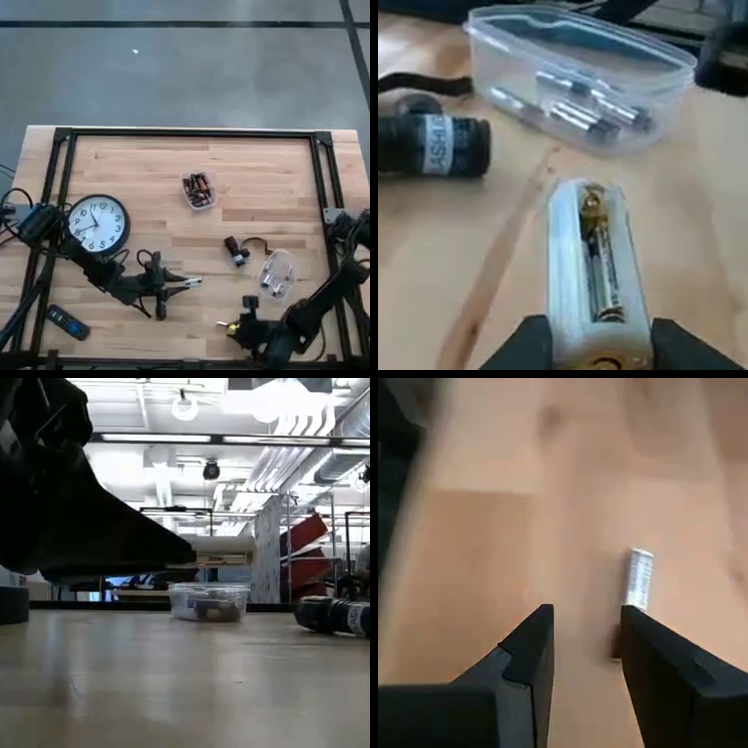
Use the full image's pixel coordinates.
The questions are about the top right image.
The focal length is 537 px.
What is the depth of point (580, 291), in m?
0.103
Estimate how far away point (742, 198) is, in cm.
30.5
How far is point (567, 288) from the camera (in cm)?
10.6
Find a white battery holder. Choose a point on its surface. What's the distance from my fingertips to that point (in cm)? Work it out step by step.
Where the fingertips would meet: at (595, 343), depth ≈ 11.0 cm
White battery holder: at (595, 286), depth ≈ 10.5 cm
Forward = object depth − fingertip depth = 10.5 − 11.0 = -0.5 cm
Right of the fingertips ≈ 0.0 cm
Down from the fingertips ≈ -1.2 cm
Total distance = √(forward² + right² + down²) = √((-0.5)² + 0.0² + (-1.2)²) = 1.3 cm
